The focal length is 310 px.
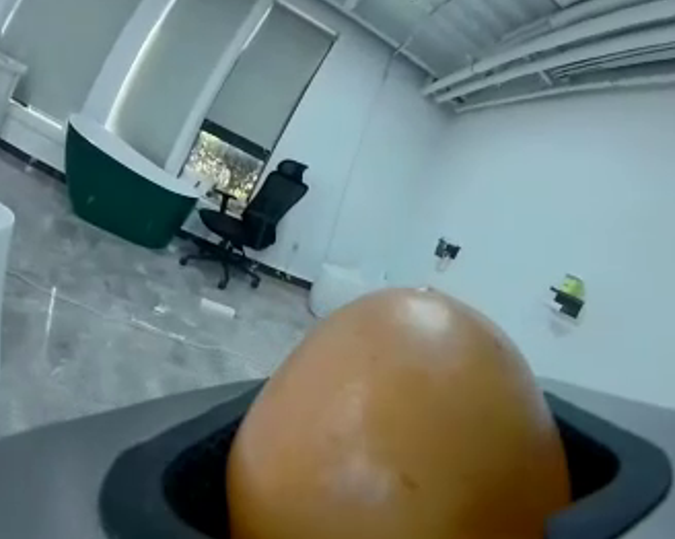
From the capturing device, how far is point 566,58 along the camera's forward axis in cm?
137.3

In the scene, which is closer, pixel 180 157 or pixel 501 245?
pixel 501 245

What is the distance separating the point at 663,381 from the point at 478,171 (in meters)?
2.063

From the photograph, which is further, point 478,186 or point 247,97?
point 247,97

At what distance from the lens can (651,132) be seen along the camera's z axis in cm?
107.1

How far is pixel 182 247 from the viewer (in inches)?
105.91

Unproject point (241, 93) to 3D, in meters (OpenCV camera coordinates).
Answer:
(-0.974, -1.662, 2.721)

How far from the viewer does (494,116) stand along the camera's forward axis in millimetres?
2426

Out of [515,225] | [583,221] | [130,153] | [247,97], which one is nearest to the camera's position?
[583,221]

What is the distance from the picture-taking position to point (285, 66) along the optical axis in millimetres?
2710

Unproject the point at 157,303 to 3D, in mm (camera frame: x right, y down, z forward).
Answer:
(-1046, 209, 1746)

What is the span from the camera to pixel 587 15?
3.431 ft

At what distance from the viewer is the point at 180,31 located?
2401 millimetres

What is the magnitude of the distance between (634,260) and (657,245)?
129mm

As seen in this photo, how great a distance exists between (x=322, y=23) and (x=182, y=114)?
1.632 metres

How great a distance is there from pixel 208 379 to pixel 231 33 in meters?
2.983

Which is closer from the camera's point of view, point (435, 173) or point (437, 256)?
point (437, 256)

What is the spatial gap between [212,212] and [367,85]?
1957mm

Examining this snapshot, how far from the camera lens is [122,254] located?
203.5 cm

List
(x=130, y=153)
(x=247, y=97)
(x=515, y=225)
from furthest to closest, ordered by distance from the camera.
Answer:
(x=247, y=97)
(x=130, y=153)
(x=515, y=225)

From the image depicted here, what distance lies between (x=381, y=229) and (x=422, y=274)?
0.884 metres

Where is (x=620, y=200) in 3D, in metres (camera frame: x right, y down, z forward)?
(1.474, -0.337, 1.196)

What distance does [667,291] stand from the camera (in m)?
0.890
